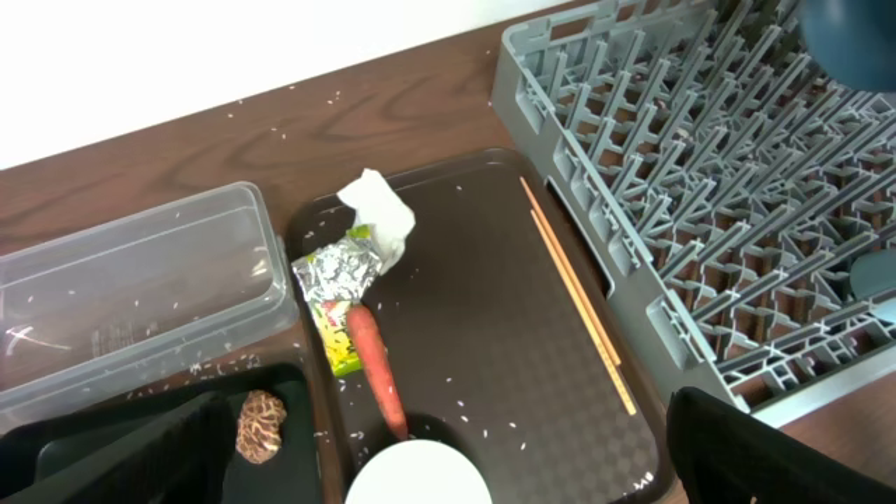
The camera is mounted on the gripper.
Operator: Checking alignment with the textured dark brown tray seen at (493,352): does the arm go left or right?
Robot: To grasp the textured dark brown tray seen at (493,352), the jaws have to slide right.
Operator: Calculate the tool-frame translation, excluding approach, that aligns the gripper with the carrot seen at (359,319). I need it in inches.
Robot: In gripper coordinates, pointing the fingers straight at the carrot seen at (359,319) calls for a shift of 3.6 inches to the left and 7.2 inches down.
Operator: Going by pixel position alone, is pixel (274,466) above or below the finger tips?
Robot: In the picture, pixel (274,466) is below the finger tips.
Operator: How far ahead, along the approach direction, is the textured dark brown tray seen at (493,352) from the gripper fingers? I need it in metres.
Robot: In the pointing direction, the distance still to close between the jaws and the textured dark brown tray seen at (493,352) is 0.299 metres.
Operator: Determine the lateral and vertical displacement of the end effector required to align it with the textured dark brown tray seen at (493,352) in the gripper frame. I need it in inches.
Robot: The alignment correction needed for the textured dark brown tray seen at (493,352) in the gripper frame is 1.7 inches to the right and 8.7 inches down.
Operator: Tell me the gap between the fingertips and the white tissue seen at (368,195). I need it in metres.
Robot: Right now, the white tissue seen at (368,195) is 0.450 metres from the gripper tips.
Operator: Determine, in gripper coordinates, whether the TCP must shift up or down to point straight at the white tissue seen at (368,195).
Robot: In the end effector's frame, the vertical direction toward the white tissue seen at (368,195) is down.
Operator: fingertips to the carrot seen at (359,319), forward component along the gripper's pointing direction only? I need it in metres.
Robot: The gripper's remaining advance to be level with the carrot seen at (359,319) is 0.301 metres.
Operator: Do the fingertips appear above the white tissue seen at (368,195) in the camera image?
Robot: No.
